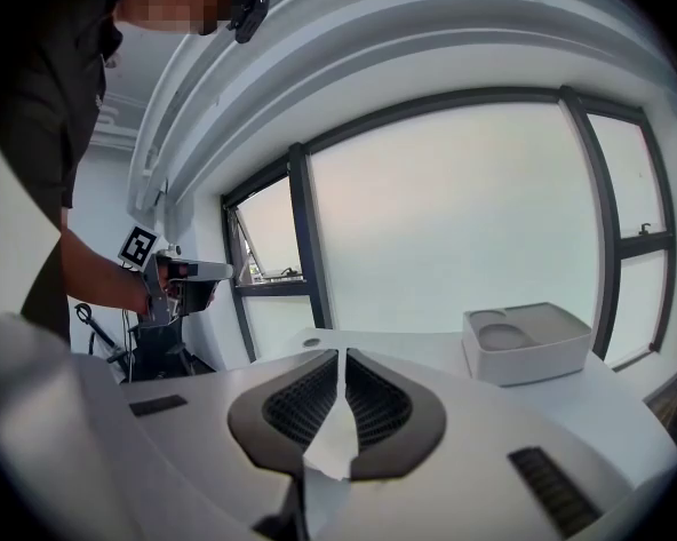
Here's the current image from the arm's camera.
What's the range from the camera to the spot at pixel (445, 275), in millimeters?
738mm
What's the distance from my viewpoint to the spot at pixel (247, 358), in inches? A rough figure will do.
59in
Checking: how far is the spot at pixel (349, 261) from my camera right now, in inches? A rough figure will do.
38in
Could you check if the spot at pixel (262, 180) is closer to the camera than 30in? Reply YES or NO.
NO
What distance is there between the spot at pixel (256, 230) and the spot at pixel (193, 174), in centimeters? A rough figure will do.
83cm
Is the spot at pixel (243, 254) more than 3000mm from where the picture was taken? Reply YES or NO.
NO
